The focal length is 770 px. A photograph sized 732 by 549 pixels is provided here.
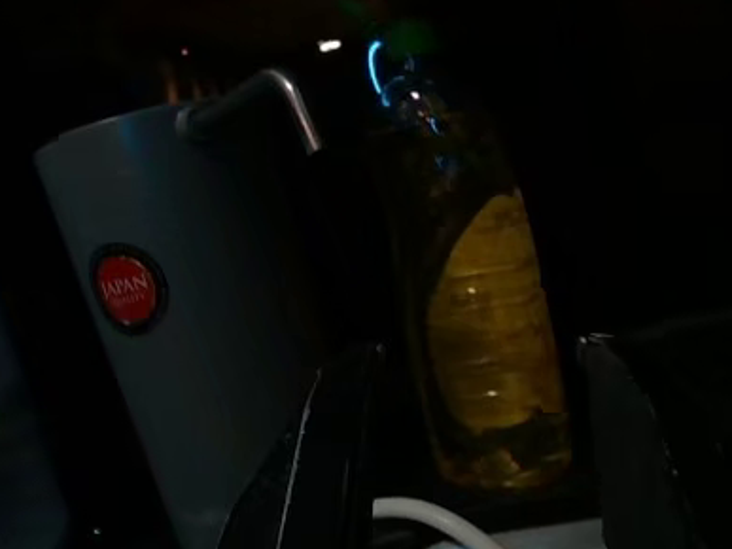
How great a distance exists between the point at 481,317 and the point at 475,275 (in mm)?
24

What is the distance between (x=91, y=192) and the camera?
38.4 cm

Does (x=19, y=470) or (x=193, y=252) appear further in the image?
(x=19, y=470)

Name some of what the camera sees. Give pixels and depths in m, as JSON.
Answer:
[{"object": "yellow oil bottle", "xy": [479, 320], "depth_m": 0.430}]

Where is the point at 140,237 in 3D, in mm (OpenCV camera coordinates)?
(-109, -19, 381)

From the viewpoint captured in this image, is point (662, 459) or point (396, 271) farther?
point (396, 271)

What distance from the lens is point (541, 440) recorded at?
16.90 inches

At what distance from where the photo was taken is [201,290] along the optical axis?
1.263ft

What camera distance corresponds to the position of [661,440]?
78 millimetres

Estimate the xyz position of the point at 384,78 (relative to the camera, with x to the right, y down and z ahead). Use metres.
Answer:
(0.010, -0.105, 0.405)

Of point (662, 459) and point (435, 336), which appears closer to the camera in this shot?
point (662, 459)

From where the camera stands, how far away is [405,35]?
39.4 centimetres

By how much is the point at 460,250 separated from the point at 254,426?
0.145m

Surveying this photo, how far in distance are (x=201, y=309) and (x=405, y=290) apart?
11.5cm

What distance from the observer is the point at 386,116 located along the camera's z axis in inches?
16.00

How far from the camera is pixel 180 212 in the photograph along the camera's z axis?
37.9 cm

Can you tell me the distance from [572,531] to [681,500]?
1.154ft

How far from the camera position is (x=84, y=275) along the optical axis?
1.322 feet
